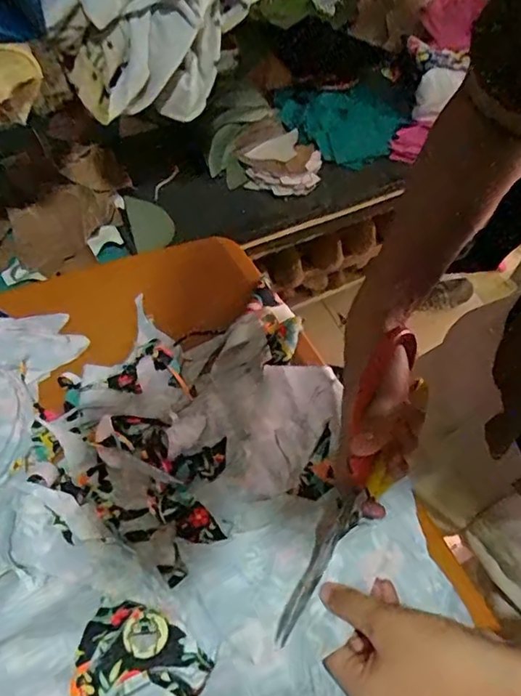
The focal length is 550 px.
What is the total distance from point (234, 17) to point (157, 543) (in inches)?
18.85

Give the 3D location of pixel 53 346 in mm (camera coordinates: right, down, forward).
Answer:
(-183, -1, 487)

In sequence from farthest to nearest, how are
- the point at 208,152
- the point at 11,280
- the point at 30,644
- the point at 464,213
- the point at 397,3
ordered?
the point at 397,3 → the point at 208,152 → the point at 11,280 → the point at 464,213 → the point at 30,644

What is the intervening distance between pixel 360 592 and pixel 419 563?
0.279 ft

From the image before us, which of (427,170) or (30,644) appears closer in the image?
(30,644)

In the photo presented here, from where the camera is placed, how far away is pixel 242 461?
1.413ft

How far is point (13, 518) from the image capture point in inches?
15.20

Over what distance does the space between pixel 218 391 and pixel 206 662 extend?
19.6cm

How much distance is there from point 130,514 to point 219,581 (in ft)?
0.265

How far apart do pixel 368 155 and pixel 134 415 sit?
53.4cm

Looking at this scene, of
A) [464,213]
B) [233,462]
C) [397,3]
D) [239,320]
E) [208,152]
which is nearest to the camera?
[464,213]

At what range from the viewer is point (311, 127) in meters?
0.771

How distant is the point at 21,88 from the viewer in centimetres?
44.3

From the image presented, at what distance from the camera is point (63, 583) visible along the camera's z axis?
0.373 metres

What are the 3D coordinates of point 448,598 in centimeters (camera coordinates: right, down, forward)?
(12.9, 17.2, 38.0)

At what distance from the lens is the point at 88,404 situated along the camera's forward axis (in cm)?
45.6

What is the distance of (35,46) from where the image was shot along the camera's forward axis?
0.455 m

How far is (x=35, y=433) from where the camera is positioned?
1.463 ft

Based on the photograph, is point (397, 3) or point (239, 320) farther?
point (397, 3)

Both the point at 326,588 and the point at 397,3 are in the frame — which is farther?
the point at 397,3

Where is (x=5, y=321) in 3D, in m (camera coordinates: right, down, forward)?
(-0.231, -0.024, 0.499)

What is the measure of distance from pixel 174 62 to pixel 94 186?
0.766 feet

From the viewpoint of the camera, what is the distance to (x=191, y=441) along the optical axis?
427 millimetres
